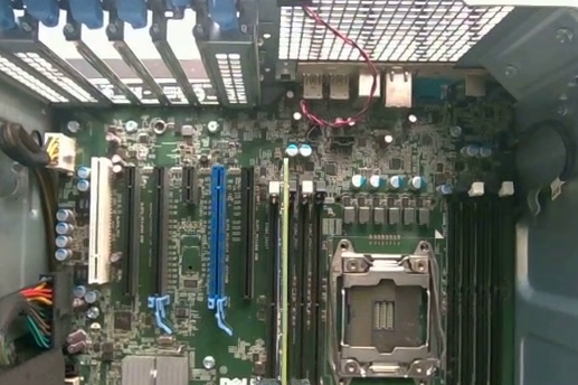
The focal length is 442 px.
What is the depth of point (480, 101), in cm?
31.0
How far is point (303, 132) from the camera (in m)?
0.31
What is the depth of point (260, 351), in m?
0.31
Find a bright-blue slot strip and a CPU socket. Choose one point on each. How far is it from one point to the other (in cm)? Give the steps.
Bright-blue slot strip: pixel (216, 238), depth ≈ 30.2 cm
CPU socket: pixel (385, 315), depth ≈ 30.4 cm
Offset in the image plane ≈ 12.8 cm
Depth offset = 30.4 − 30.2 = 0.2 cm
Straight-line distance = √(offset in the image plane² + depth offset²) = √(12.8² + 0.2²) = 12.8 cm
